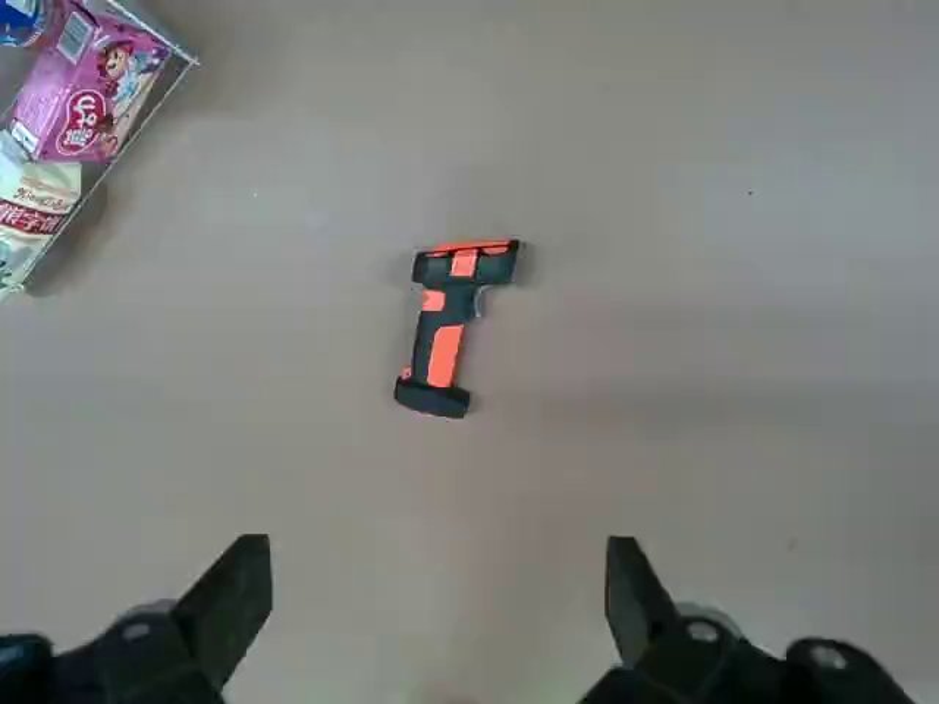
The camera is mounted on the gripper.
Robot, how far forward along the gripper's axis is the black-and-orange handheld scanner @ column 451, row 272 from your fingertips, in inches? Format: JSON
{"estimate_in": 16.3}
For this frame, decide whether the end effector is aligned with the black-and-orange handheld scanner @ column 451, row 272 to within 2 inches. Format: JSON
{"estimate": false}
